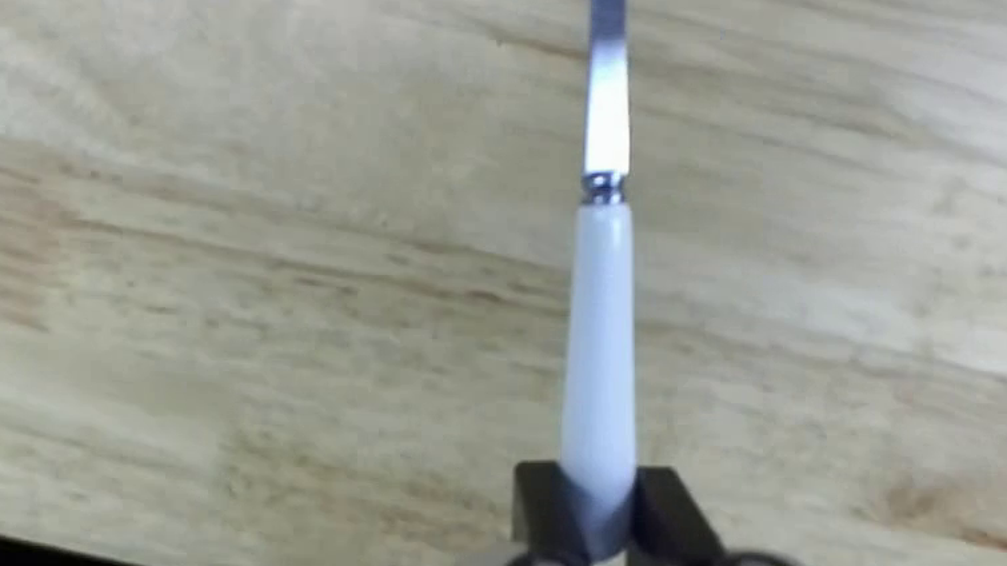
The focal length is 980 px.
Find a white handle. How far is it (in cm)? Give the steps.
Location: (596, 458)
Edge pixels: (598, 204), (598, 559)
Span in pixels = 559 - 204 = 355 px
Real span ≈ 5.8 cm
Distance from the camera = focal length · real span / span in pixels = 980 · 5.8 / 355 = 16.0 cm
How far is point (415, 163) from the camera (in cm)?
24.8
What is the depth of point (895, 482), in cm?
27.9
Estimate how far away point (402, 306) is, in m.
0.264
